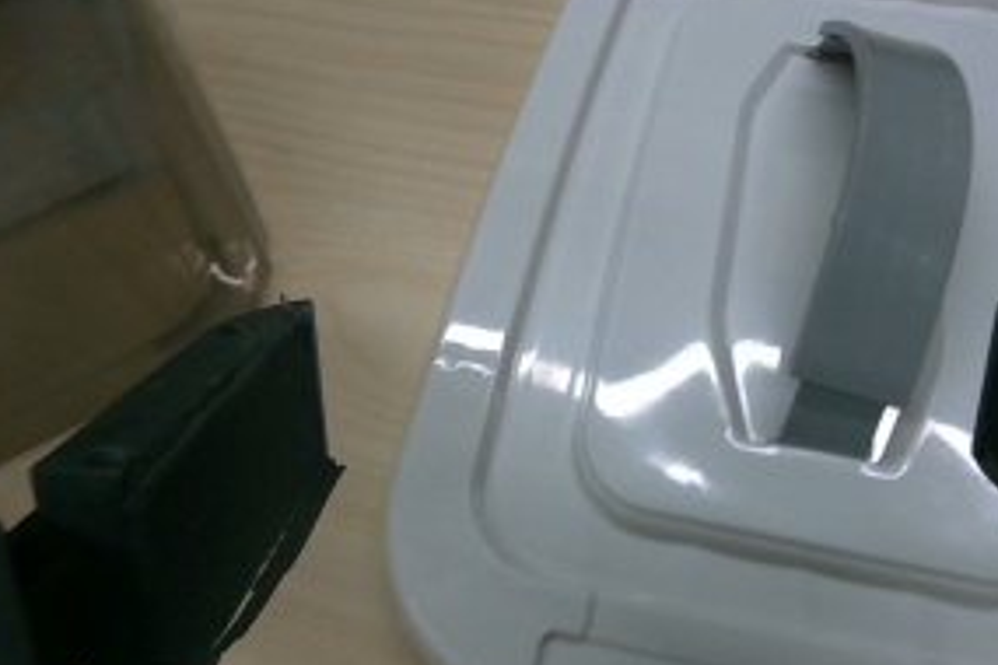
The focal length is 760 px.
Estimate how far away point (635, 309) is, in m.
0.176
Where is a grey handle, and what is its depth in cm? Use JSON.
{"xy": [891, 239], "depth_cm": 14.7}
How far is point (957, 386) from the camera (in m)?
0.162
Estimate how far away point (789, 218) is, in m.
0.190
